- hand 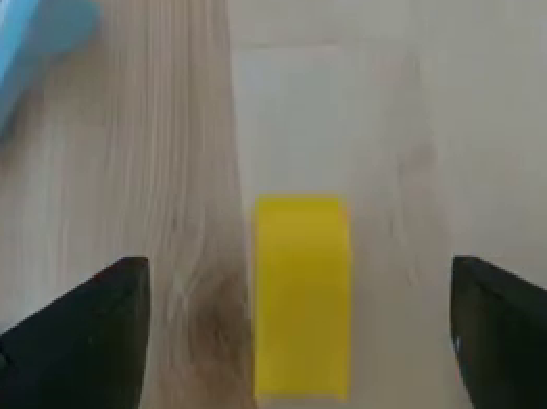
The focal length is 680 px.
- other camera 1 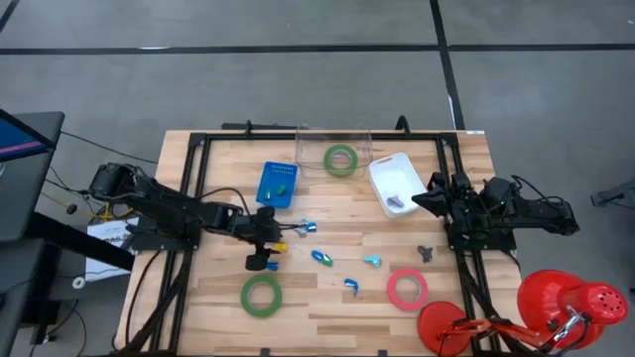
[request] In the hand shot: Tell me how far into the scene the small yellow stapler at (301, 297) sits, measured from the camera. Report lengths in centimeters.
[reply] Roughly 12.2 centimetres from the viewpoint.
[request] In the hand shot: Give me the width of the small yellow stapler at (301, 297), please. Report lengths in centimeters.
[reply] I'd put it at 1.8 centimetres.
